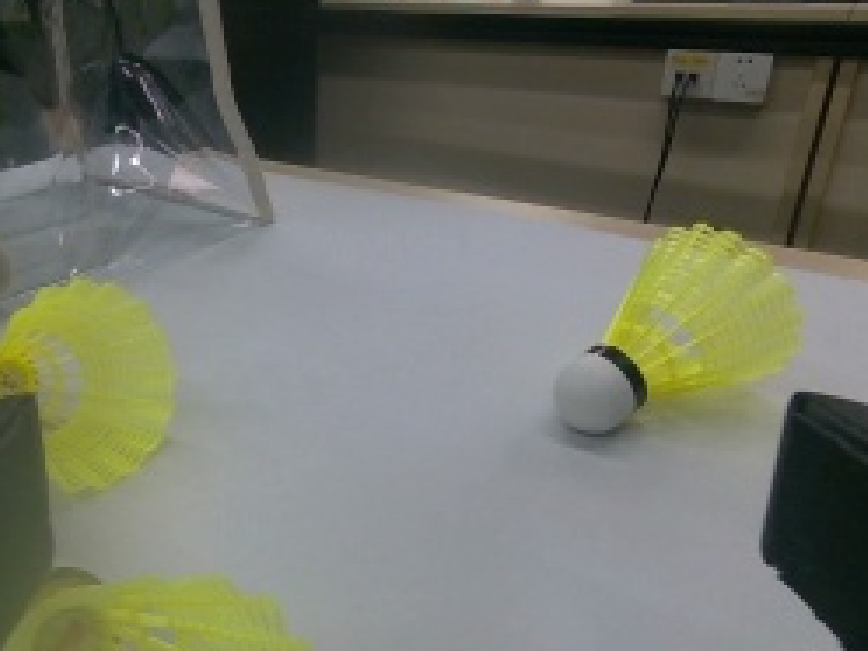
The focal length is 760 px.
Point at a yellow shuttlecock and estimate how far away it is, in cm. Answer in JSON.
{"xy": [708, 323], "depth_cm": 25.3}
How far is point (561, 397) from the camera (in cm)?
25.7
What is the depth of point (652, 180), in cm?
161.5
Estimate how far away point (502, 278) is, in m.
0.388
